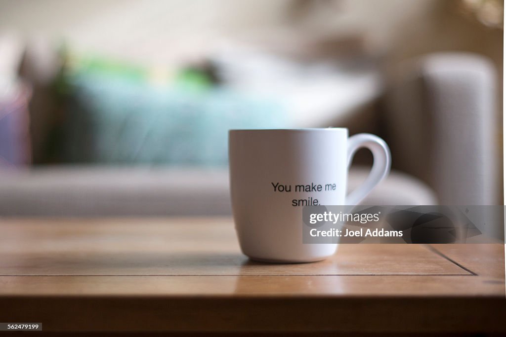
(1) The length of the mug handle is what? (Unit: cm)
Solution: 5.6 cm.
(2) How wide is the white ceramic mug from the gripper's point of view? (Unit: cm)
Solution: 12.0 cm.
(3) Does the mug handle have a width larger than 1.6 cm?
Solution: Yep.
